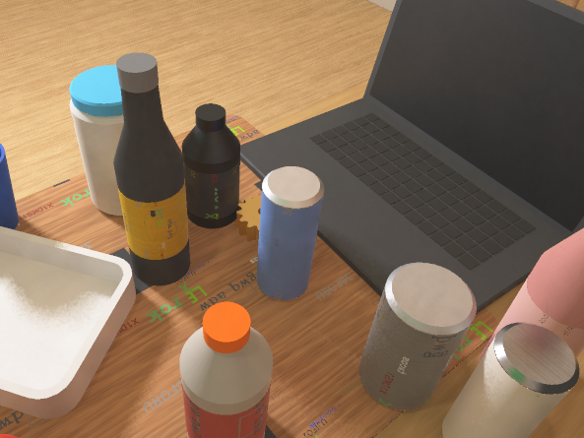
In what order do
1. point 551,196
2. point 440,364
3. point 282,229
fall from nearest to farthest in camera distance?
point 440,364, point 282,229, point 551,196

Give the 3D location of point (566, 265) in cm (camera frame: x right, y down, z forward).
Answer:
(19.0, 3.2, 39.8)

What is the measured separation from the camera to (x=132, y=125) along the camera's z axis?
1.390 ft

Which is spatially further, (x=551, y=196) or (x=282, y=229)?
(x=551, y=196)

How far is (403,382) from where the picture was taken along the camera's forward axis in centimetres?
43.9

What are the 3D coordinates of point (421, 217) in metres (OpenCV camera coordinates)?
(0.145, -0.002, 0.628)

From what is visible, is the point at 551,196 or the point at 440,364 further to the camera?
the point at 551,196

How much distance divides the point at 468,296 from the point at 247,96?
1.63 meters

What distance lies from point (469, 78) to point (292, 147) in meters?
0.23

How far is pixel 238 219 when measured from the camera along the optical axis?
60.0 cm

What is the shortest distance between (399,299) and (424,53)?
0.41 metres

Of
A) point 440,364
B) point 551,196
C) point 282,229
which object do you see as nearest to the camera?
point 440,364

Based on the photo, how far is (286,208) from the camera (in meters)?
0.45

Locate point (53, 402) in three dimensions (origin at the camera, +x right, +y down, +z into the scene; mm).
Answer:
(-188, 145, 422)

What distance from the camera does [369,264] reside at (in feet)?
1.88

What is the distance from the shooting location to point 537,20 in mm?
591

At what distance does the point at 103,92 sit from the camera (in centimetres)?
51.6

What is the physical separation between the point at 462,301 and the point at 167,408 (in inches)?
9.91

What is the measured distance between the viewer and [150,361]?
483 millimetres

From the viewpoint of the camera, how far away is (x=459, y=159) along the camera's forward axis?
705mm

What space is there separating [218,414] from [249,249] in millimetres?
246

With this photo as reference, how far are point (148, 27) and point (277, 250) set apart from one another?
2.05 metres
